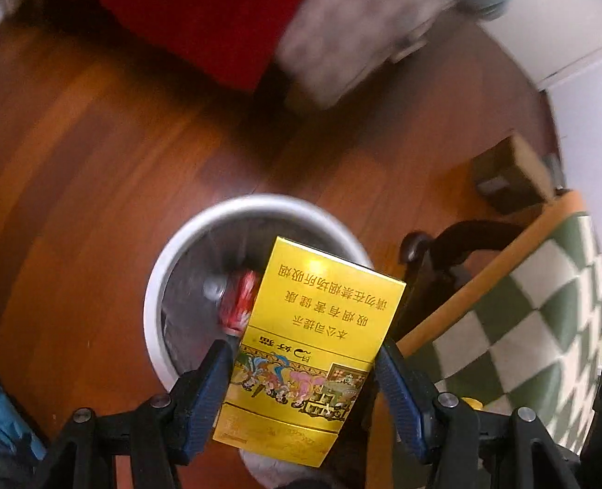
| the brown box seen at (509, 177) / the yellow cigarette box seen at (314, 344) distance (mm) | 871 |
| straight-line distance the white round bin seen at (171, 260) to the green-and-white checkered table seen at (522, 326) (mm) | 380 |
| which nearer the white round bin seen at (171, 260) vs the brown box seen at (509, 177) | white round bin |
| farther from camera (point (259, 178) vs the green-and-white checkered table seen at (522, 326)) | point (259, 178) |
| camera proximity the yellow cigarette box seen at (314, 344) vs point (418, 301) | yellow cigarette box seen at (314, 344) |
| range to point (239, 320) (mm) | 426 |
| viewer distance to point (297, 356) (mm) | 97 |
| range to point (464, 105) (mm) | 880 |
